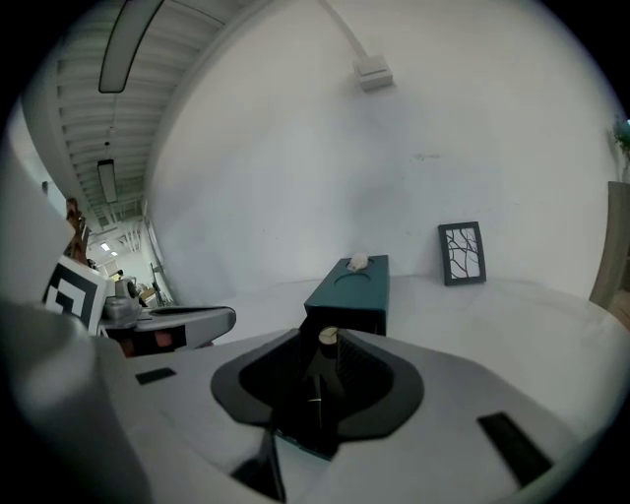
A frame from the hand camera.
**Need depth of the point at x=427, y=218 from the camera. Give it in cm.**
Around 32.5cm.

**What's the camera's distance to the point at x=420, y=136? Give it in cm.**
It's roughly 26.2cm from the lens.

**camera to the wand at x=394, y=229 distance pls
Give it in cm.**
I don't see the wand anywhere in the frame.

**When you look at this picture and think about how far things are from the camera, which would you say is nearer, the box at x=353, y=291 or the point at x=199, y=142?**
The box at x=353, y=291 is the nearer one.

